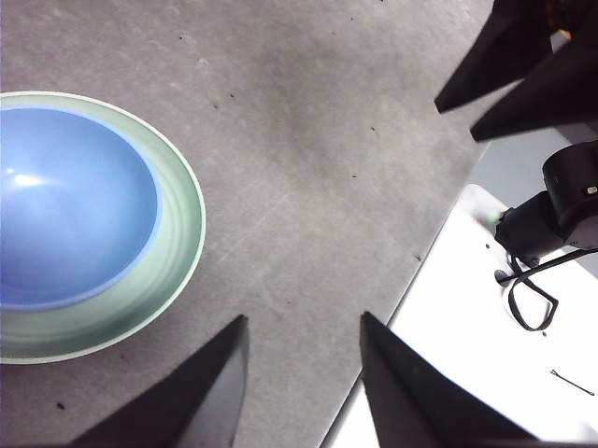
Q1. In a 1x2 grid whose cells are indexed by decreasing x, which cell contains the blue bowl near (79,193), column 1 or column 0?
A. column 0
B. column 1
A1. B

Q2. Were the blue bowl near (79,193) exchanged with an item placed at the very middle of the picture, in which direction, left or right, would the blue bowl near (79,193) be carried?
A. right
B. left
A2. A

